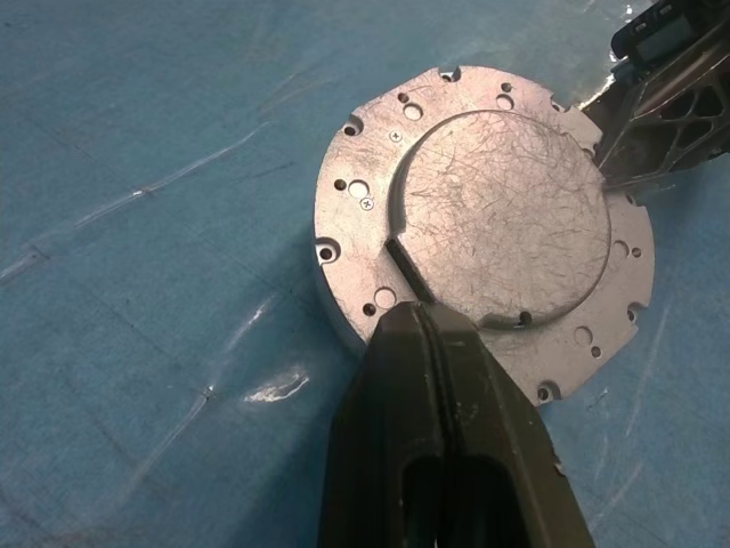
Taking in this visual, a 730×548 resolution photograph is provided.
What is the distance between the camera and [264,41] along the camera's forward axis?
0.203m

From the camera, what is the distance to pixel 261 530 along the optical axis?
0.107m

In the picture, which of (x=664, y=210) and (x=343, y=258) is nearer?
(x=343, y=258)

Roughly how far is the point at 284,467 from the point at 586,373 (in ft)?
0.261

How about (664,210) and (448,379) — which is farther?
(664,210)

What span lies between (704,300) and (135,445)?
19.5 centimetres

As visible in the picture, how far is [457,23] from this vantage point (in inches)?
9.38

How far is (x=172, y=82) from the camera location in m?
0.180

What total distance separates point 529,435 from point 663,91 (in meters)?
0.120

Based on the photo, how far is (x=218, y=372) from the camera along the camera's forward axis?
4.89 inches

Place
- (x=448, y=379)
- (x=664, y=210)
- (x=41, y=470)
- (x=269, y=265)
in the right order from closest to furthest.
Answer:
(x=448, y=379) → (x=41, y=470) → (x=269, y=265) → (x=664, y=210)

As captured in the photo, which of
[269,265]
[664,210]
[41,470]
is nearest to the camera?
[41,470]

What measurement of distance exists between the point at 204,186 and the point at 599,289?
12.9 cm

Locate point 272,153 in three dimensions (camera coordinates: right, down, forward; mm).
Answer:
(-36, -47, 169)

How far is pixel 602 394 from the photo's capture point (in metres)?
0.139

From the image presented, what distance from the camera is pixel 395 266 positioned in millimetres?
108

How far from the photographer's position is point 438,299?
0.102m

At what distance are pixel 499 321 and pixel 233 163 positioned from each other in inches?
4.43

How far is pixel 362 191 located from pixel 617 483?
0.357ft

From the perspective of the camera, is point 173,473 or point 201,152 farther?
point 201,152

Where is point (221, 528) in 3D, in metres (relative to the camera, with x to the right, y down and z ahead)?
(-0.035, 0.060, 0.106)

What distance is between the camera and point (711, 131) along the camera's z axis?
0.129 m

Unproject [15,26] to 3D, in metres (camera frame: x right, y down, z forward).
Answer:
(-0.148, -0.106, 0.184)
